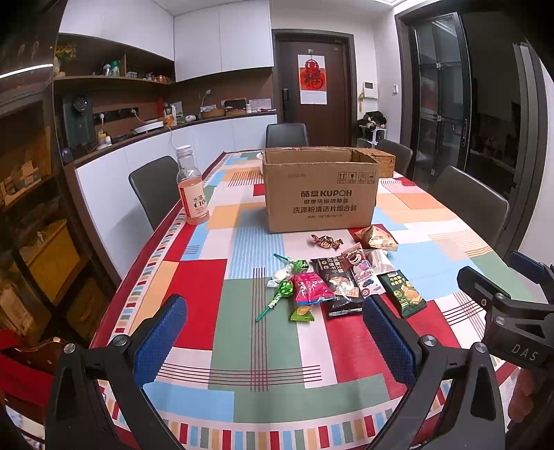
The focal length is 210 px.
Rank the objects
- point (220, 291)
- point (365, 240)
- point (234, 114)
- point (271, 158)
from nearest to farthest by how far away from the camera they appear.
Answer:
point (220, 291) → point (365, 240) → point (271, 158) → point (234, 114)

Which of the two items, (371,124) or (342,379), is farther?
(371,124)

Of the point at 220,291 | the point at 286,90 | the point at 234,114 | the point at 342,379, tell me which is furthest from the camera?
the point at 286,90

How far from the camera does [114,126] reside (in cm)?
118.0

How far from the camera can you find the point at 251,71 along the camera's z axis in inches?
69.06

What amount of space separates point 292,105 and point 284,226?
7.782 feet

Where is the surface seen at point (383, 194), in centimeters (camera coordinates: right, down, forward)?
(34.9, -13.1, 60.9)

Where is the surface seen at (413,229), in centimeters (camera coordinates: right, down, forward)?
(33.5, -1.5, 43.7)

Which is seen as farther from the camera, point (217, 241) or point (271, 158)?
point (271, 158)

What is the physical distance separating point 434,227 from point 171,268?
24.33 inches

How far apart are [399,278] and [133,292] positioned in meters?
0.459

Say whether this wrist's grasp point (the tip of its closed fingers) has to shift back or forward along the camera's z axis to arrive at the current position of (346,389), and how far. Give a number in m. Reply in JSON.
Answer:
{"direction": "forward", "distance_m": 0.051}

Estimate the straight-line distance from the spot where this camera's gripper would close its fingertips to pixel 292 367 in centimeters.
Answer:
14.7

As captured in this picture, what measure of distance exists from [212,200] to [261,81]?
2031mm

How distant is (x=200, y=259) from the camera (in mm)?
394

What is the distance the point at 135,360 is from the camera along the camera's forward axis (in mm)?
56

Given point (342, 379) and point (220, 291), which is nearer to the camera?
point (342, 379)

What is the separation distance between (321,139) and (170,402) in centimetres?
280.0

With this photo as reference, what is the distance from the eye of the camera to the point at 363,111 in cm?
209.4

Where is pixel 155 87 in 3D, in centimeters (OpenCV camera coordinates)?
(-122.4, -152.3, 153.1)

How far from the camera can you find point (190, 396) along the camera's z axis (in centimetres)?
17.9

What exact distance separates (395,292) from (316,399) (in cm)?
19.5

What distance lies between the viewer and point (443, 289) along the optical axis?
27.5 cm

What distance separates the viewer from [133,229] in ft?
3.359

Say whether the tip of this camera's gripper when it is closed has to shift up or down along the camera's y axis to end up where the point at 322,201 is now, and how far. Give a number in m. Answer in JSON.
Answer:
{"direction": "up", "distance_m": 0.101}

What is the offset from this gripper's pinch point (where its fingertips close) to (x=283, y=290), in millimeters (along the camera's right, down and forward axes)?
(13, 44, 166)

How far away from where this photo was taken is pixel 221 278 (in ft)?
1.140
